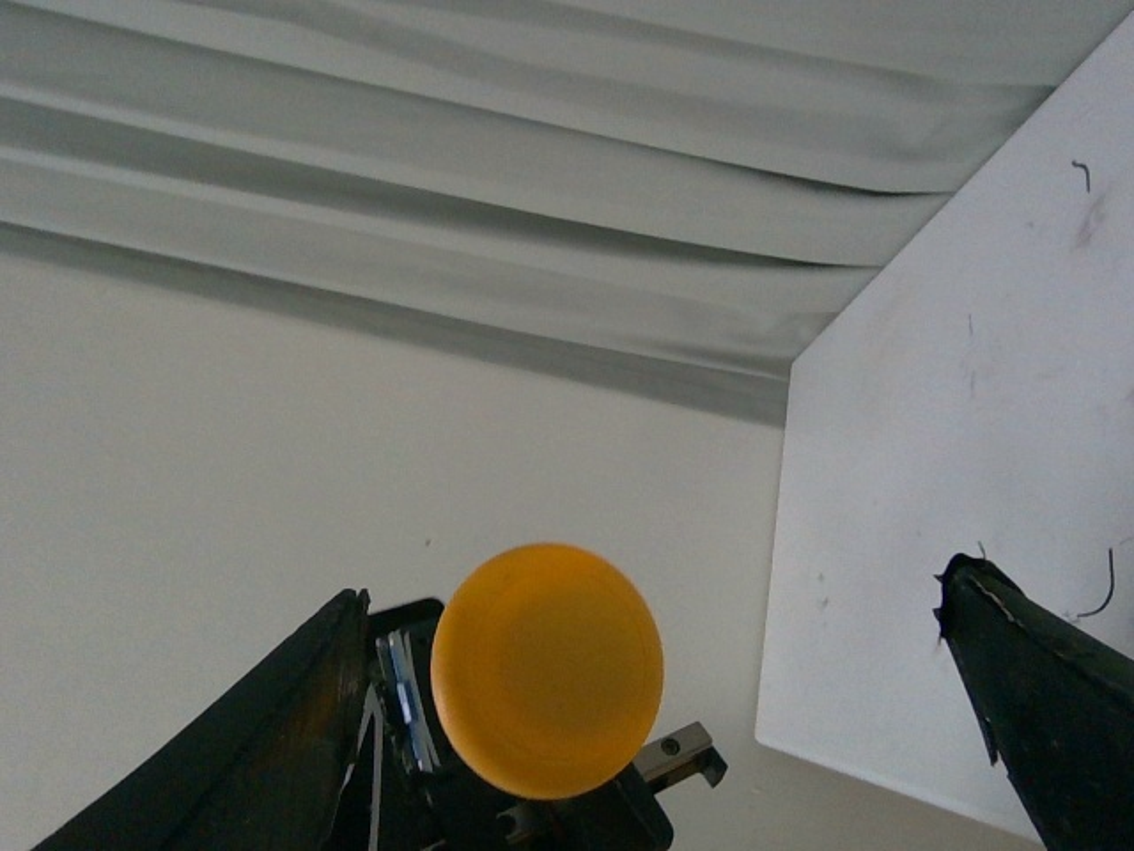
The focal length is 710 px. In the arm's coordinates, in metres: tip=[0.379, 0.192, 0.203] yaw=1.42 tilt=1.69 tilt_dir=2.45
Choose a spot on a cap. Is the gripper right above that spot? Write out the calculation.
Cap: pixel (546, 663)
Where the gripper would land: (623, 592)
Error right in the image ≈ -0.012 m
Error up in the image ≈ -0.001 m
Image right, in the arm's axes = (cos(yaw), sin(yaw)) = (cos(1.42), sin(1.42)) = (0.150, 0.989)
Image up, in the arm's axes = (-sin(yaw), cos(yaw)) = (-0.989, 0.150)
Move = error right · image right + error up · image up = -0.012 · (0.150, 0.989) + (-0.001) · (-0.989, 0.150) = (-0.001, -0.012) m
New position = tip + move = (0.379, 0.192) + (-0.001, -0.012) = (0.378, 0.180) m
Distance to move = √((-0.001)² + (-0.012)²) = 0.012 m
Lined up (within 0.02 m)? 0.012 < 0.02, so yes
